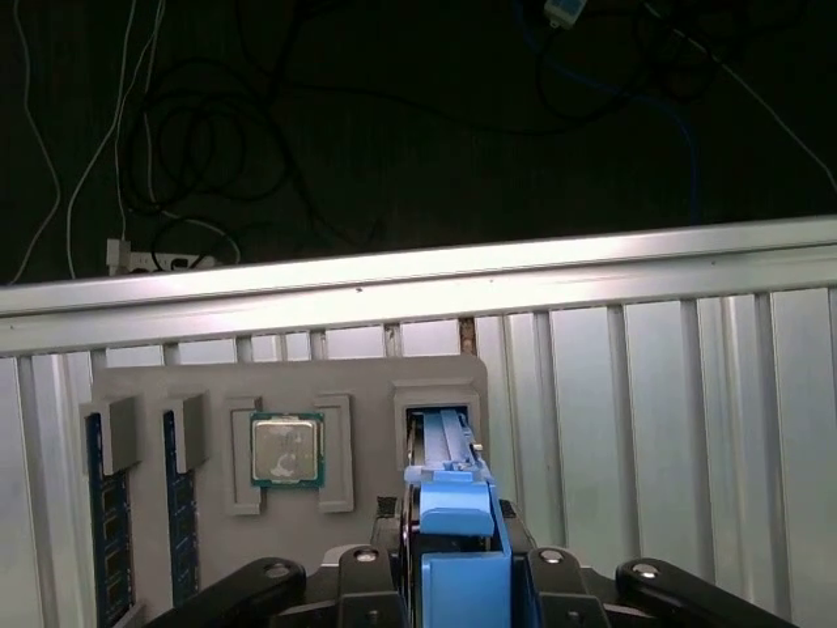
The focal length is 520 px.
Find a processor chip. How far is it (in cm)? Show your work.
Pixel: (287, 449)
Endpoints: (250, 450), (322, 450)
Size in pixels = 322 − 250 = 72 px
Real size ≈ 3.7 cm
Distance = focal length × real size / size in pixels = 520 × 3.7 / 72 = 26.7 cm
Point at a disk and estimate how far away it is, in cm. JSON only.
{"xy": [458, 516], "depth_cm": 12.2}
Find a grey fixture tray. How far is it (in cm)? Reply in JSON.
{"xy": [353, 386], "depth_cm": 27.2}
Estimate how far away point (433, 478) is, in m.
0.141
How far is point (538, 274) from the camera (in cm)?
27.9
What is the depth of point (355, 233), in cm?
111.4
